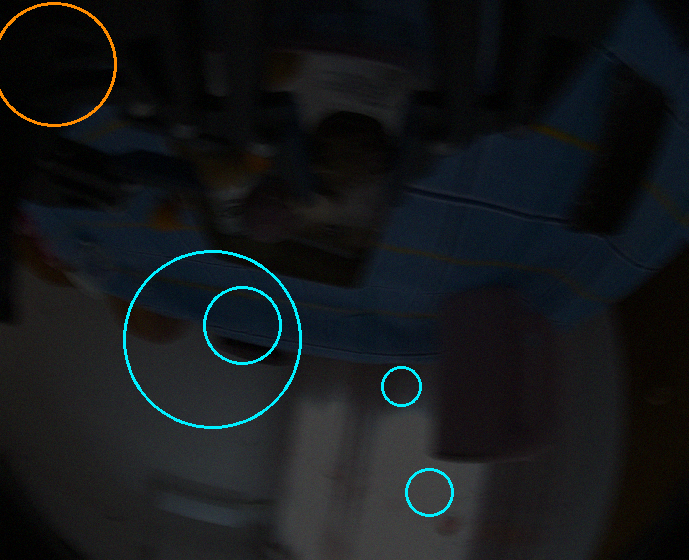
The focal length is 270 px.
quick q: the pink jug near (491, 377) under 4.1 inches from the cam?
no
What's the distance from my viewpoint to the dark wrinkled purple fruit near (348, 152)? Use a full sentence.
From the look of it, the dark wrinkled purple fruit near (348, 152) is 3.7 inches from the camera.
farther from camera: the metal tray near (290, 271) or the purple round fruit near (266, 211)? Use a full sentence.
Ranking the metal tray near (290, 271) and the purple round fruit near (266, 211) by depth, the farther comes out as the metal tray.
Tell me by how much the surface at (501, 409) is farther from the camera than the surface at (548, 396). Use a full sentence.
Seen from the camera, the surface at (501, 409) lies further off than the surface at (548, 396) by about 1.8 inches.
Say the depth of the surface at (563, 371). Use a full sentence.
The camera sees the surface at (563, 371) at a depth of 21.0 inches.
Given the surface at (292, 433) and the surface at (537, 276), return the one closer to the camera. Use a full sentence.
Of the surface at (292, 433) and the surface at (537, 276), the shallower in depth is the surface at (537, 276).
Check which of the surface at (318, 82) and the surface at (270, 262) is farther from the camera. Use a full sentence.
Comparing the surface at (318, 82) with the surface at (270, 262), the object at greater depth is the surface at (270, 262).
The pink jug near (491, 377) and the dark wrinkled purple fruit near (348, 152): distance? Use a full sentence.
A straight line from the pink jug near (491, 377) to the dark wrinkled purple fruit near (348, 152) would be 10.7 inches long.
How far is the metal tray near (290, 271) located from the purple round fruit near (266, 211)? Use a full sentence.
The vector from the metal tray near (290, 271) to the purple round fruit near (266, 211) has a length of 3.2 inches.
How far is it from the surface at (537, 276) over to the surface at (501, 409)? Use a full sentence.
Between the surface at (537, 276) and the surface at (501, 409), the distance is 6.2 inches.
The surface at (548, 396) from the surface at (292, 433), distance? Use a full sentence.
From the surface at (548, 396) to the surface at (292, 433) it is 90.9 inches.
